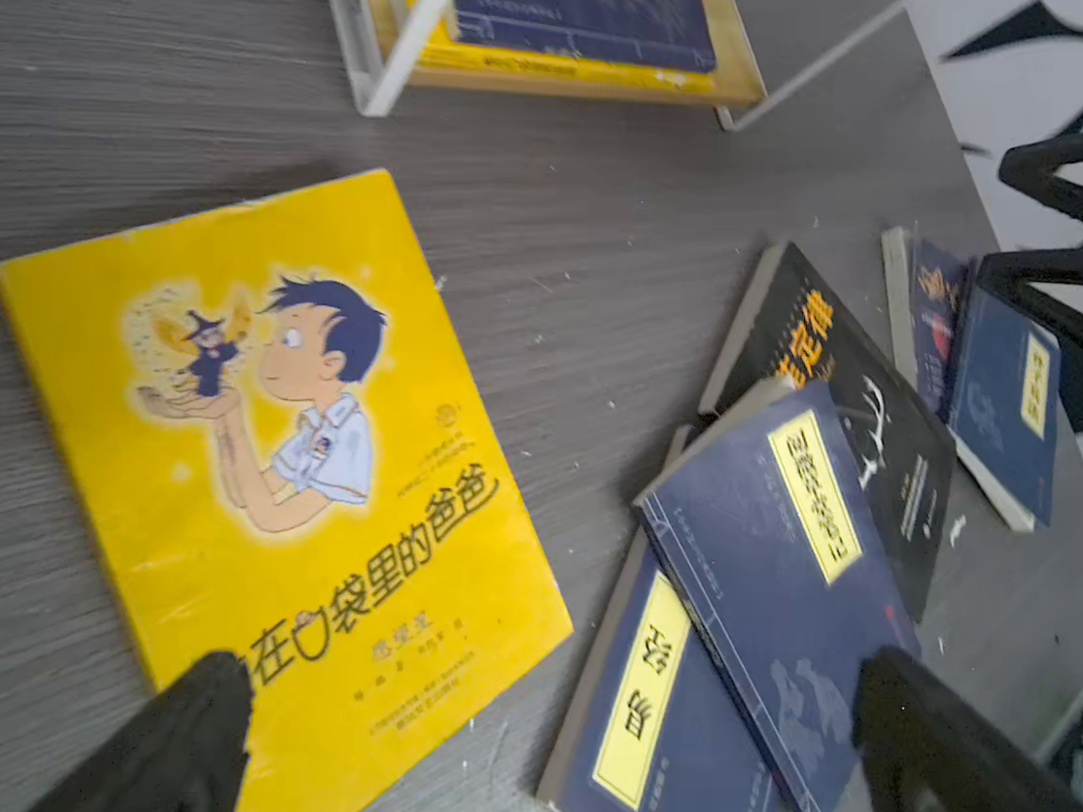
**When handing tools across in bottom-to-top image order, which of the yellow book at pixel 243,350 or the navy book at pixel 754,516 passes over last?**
the yellow book

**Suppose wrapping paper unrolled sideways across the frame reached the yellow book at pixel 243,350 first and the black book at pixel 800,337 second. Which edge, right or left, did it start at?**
left

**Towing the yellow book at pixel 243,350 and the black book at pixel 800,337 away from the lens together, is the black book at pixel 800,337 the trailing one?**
no

